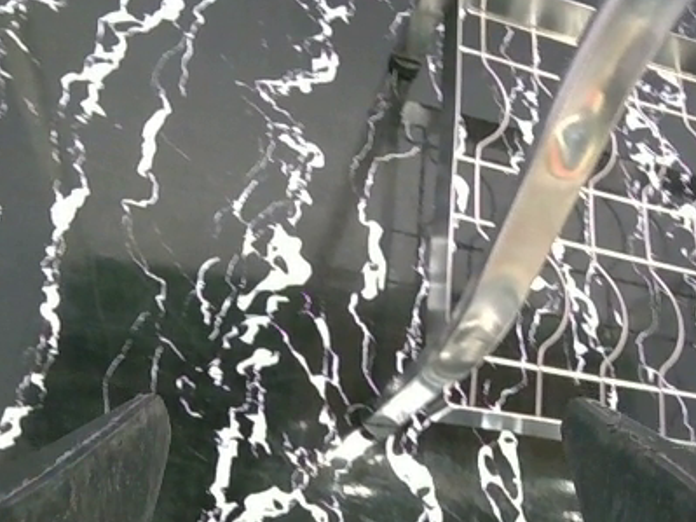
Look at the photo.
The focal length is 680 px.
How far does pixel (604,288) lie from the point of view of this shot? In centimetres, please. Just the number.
45
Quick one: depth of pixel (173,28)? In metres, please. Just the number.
0.46
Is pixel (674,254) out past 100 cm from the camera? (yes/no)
no
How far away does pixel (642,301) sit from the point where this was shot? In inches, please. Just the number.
18
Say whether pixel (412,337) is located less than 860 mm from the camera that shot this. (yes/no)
yes
